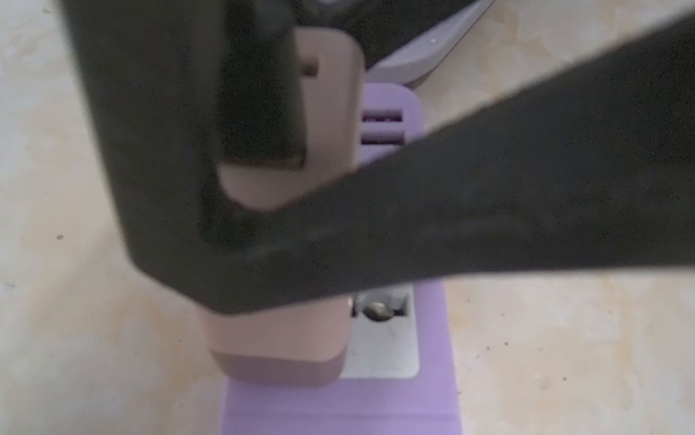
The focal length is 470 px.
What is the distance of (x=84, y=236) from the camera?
14.4cm

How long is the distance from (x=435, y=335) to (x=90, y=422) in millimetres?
87

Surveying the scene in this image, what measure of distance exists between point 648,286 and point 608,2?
156mm

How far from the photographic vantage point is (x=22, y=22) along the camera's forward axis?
0.701 ft

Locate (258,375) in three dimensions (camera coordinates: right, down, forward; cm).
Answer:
(-1.7, 2.8, 8.4)

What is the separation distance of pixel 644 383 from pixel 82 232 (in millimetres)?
170

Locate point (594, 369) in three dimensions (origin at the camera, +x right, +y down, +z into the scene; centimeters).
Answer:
(6.8, 4.0, 13.0)

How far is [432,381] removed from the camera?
0.091 meters

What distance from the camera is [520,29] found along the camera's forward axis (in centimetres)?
23.2

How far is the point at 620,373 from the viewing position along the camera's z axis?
0.130m

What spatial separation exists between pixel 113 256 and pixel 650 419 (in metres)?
0.156

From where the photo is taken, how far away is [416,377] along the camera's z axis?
91 mm

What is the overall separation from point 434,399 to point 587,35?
20.0 cm

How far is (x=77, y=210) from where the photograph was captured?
150 millimetres

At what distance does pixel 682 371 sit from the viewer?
0.133m

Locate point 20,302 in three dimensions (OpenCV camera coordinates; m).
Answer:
(-0.094, 0.023, 0.127)

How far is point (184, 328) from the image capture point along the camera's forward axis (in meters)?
0.126

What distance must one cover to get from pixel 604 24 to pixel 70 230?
24.1cm
